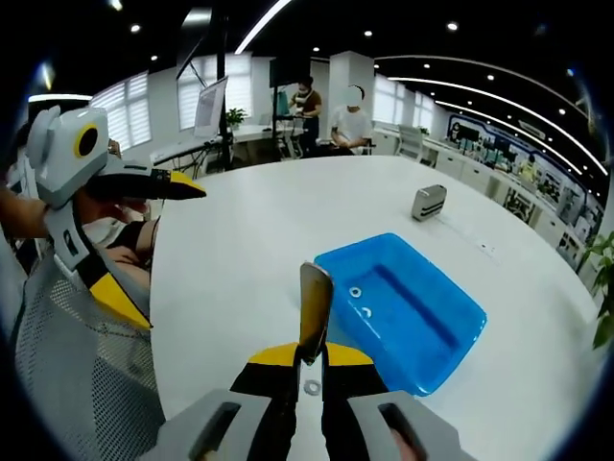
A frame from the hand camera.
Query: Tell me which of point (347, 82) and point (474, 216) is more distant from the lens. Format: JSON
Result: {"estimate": "point (347, 82)"}
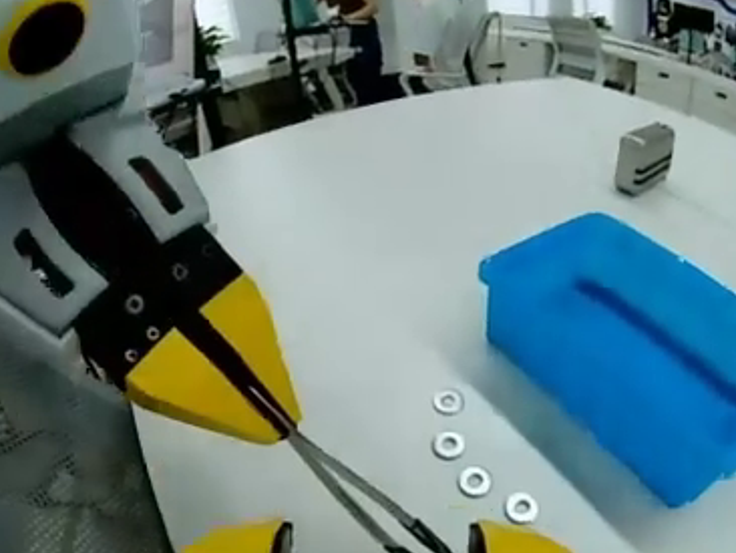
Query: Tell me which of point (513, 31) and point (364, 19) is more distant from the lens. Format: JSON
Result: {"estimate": "point (513, 31)"}
